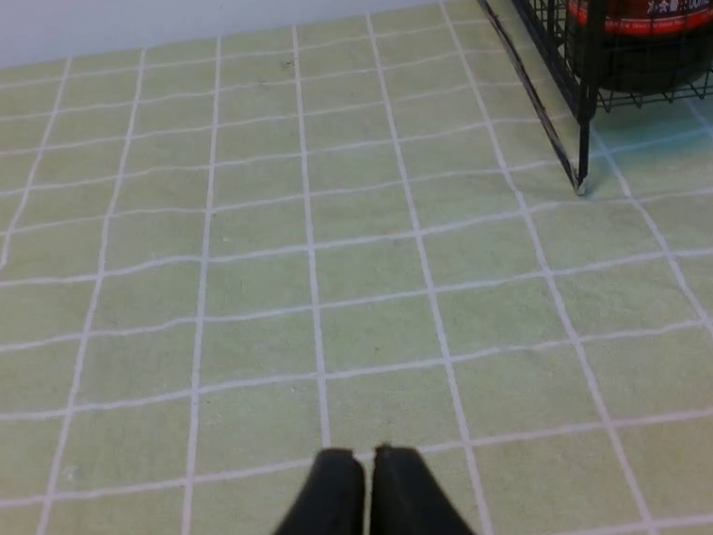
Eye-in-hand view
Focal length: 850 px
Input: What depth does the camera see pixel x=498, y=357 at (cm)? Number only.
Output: 32.0
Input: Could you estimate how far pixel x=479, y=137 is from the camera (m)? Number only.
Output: 0.438
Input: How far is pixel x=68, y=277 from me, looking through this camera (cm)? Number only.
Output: 38.5
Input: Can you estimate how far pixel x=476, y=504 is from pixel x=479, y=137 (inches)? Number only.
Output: 8.7
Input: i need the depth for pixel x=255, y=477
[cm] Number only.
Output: 28.9
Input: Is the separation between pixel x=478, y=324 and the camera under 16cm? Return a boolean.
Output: False
